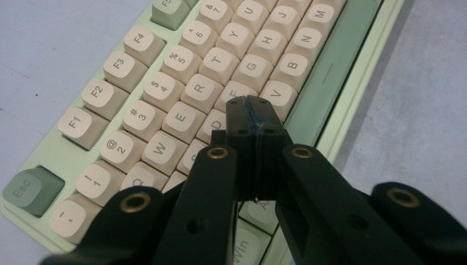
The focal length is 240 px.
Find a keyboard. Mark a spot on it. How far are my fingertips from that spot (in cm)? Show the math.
Where the fingertips would meet: pixel (244, 122), depth ~ 10.8 cm
Keyboard: pixel (165, 83), depth ~ 12.6 cm
Ahead = object depth - fingertip depth = 12.6 - 10.8 = 1.8 cm
Right of the fingertips ~ -4.1 cm
Down from the fingertips ~ -2.1 cm
Straight-line distance = sqrt(ahead**2 + right**2 + down**2) = sqrt(1.8**2 + (-4.1)**2 + (-2.1)**2) = 4.9 cm
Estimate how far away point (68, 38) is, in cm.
19.6
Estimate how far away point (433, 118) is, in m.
0.136
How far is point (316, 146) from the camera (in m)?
0.120
